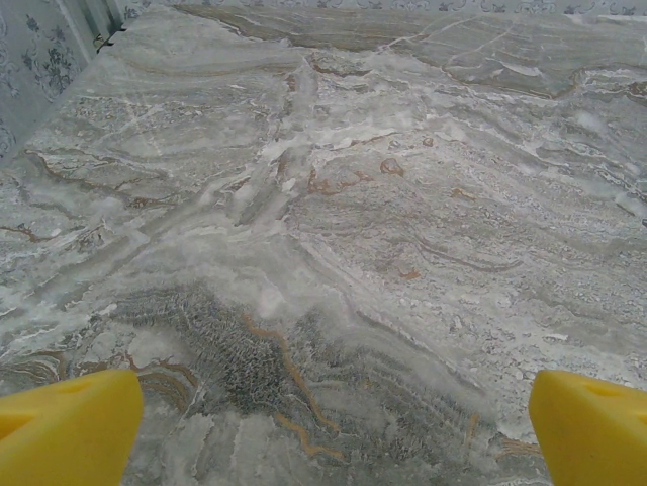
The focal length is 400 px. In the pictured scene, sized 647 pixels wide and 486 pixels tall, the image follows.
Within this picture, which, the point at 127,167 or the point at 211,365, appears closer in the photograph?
the point at 211,365

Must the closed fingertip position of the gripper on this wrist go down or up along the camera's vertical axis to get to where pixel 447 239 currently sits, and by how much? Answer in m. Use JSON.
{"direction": "up", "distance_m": 0.036}

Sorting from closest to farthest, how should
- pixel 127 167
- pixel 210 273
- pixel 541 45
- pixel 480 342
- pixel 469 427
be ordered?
pixel 469 427
pixel 480 342
pixel 210 273
pixel 127 167
pixel 541 45

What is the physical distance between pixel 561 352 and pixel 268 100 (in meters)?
0.225

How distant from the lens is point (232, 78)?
291 mm

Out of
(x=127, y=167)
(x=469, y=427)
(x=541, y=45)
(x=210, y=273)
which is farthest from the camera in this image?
(x=541, y=45)

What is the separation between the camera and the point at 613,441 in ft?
0.220

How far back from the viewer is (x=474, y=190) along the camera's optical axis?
0.218 meters

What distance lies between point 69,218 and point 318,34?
0.244 meters

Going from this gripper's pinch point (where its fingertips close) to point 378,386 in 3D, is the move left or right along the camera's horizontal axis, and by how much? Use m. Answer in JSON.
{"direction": "right", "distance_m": 0.020}

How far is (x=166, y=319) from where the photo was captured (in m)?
0.171

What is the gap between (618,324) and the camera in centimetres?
16.8

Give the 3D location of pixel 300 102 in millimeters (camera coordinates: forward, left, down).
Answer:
(271, 14, -96)

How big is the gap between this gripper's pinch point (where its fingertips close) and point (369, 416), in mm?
63

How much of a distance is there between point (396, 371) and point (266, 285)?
0.223ft

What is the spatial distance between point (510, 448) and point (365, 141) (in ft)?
0.578

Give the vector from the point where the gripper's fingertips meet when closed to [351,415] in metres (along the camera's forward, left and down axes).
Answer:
(0.053, -0.009, 0.029)

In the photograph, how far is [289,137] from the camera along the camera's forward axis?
247 mm

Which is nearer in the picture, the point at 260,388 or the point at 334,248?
the point at 260,388

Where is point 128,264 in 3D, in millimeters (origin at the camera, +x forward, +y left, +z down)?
(188, 92, 10)

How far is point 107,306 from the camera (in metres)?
0.174

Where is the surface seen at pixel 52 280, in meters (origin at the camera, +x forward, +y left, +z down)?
(0.182, 0.125, 0.018)

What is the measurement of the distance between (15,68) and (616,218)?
0.426m

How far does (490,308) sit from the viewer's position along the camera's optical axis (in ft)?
0.568

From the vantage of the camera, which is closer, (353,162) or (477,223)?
(477,223)

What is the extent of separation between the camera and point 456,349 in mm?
162

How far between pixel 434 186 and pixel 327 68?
140mm
